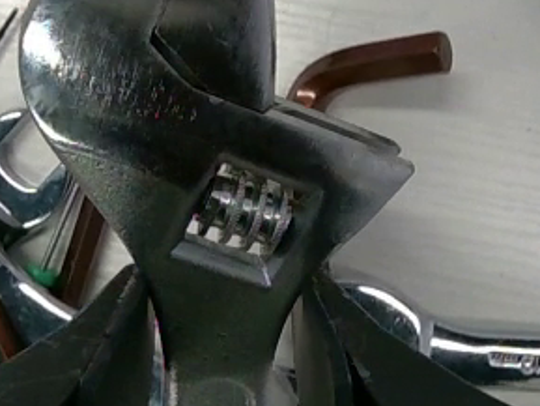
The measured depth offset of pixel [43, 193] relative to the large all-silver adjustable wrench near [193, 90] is 8.8 cm.
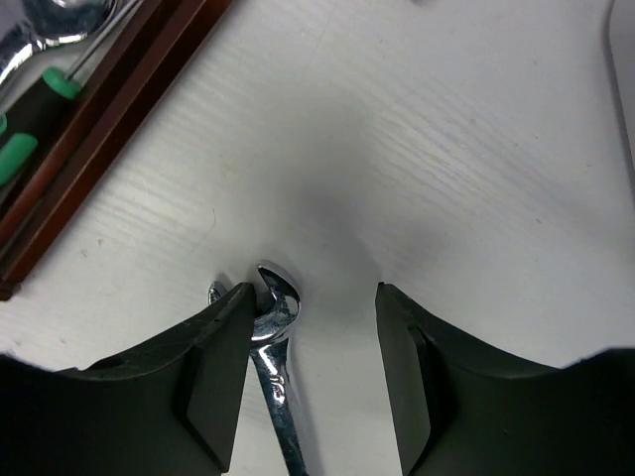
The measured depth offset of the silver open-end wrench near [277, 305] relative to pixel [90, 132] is 3.2 cm.
